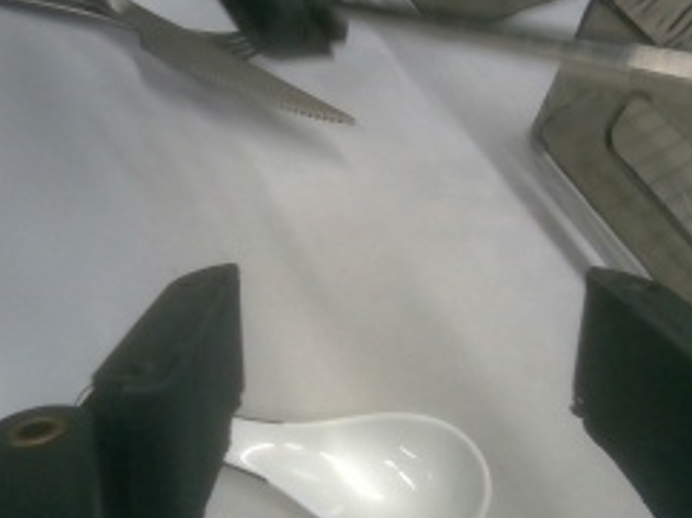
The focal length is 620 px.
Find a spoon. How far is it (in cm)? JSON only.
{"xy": [387, 473], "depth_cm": 19.3}
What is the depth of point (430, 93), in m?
0.28
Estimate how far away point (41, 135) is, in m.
0.26
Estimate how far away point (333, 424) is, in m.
0.20
